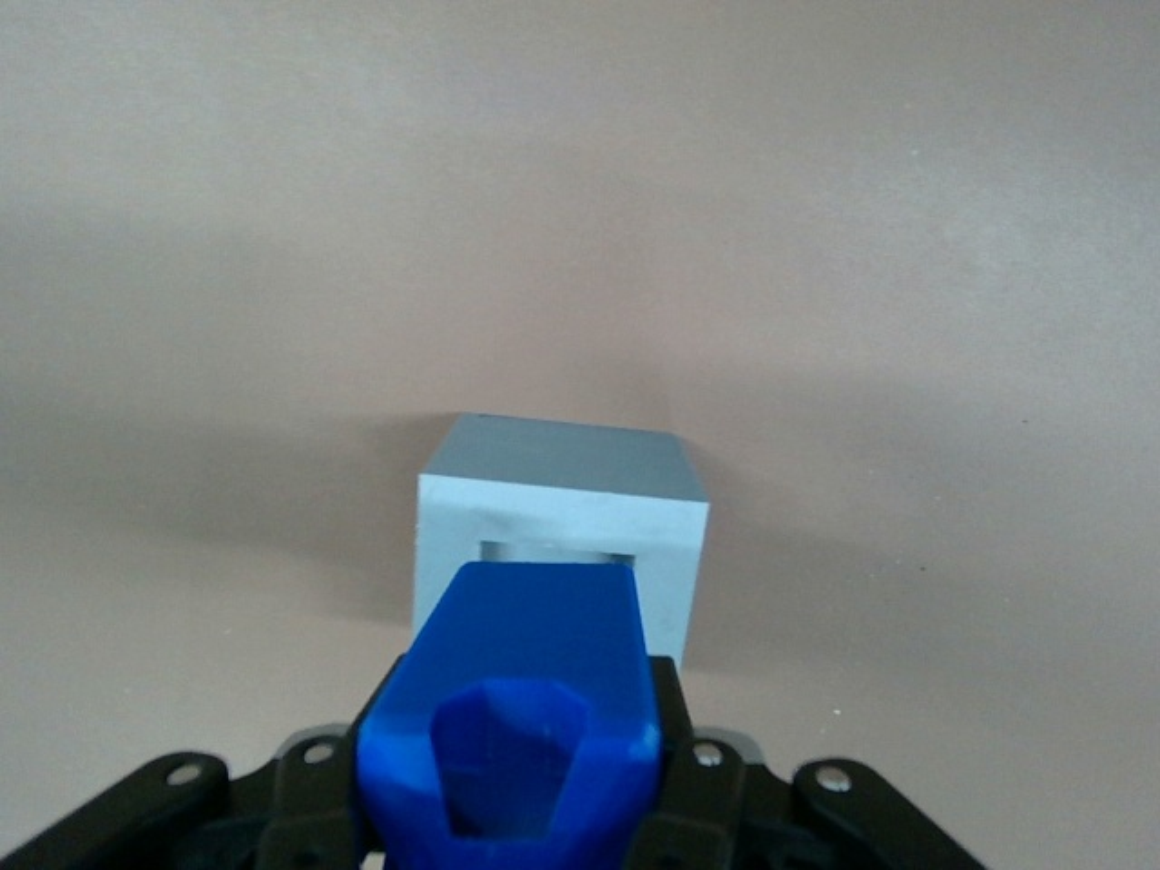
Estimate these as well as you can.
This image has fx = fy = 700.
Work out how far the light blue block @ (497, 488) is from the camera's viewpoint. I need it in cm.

21.2cm

